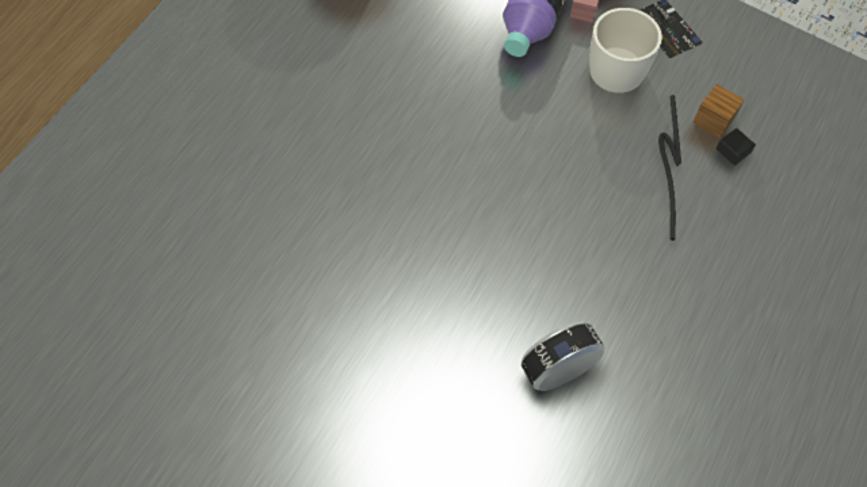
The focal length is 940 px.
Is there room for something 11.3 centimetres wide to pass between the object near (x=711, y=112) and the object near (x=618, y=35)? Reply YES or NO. NO
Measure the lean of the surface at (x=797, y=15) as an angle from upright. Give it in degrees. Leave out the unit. 90
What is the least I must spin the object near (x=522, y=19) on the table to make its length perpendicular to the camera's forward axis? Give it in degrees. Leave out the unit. 68
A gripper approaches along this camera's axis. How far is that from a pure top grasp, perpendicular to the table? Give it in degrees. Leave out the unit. 28
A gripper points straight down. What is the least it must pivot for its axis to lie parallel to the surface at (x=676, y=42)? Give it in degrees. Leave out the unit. 90
